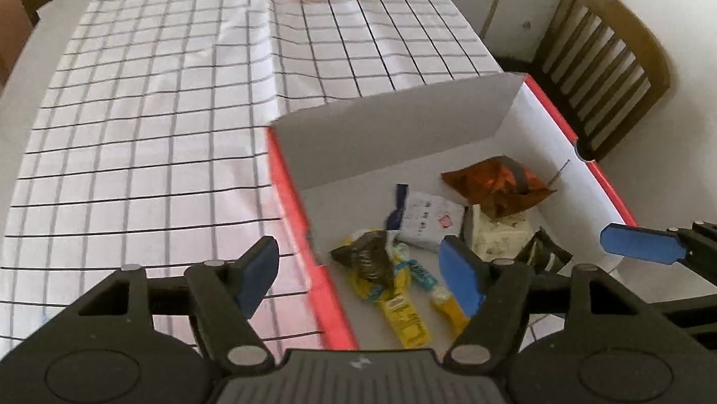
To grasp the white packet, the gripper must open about 5.9 centimeters.
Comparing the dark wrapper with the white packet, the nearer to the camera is the dark wrapper.
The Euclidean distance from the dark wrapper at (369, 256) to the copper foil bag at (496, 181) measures 13.6 centimeters.
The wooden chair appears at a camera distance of 91.7 centimeters.
